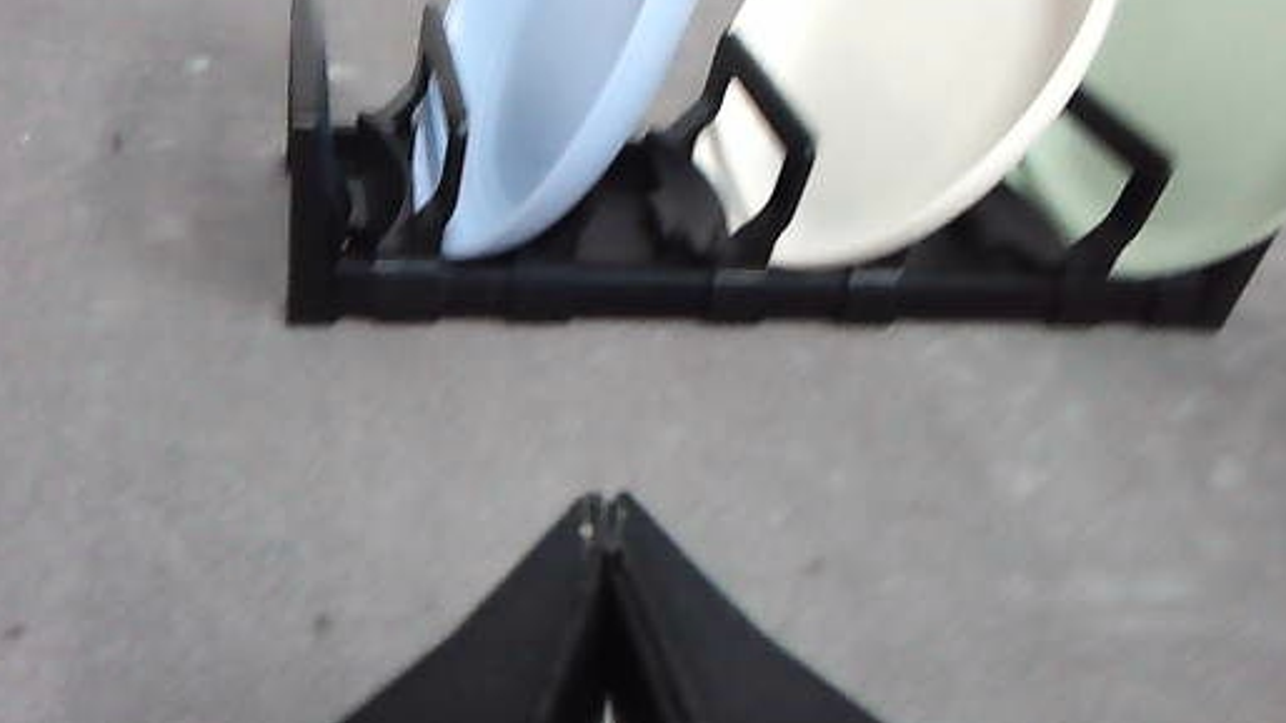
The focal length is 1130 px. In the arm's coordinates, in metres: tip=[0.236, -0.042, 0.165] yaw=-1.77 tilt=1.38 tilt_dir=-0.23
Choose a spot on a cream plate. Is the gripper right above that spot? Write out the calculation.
Cream plate: pixel (936, 28)
Where the gripper would land: below the picture
Offset right in the picture ~ 0.143 m
Offset up in the picture ~ 0.365 m
Picture right, in the arm's axes = (cos(yaw), sin(yaw)) = (cos(-1.77), sin(-1.77)) = (-0.198, -0.980)
Picture up, in the arm's axes = (-sin(yaw), cos(yaw)) = (0.980, -0.198)
Move = offset right * picture right + offset up * picture up = 0.143 * (-0.198, -0.980) + 0.365 * (0.980, -0.198) = (0.329, -0.212) m
New position = tip + move = (0.236, -0.042) + (0.329, -0.212) = (0.565, -0.254) m
Length of the move = sqrt(0.329**2 + (-0.212)**2) = 0.391 m
Lined up (within 0.02 m)? 0.391 >= 0.02, so no
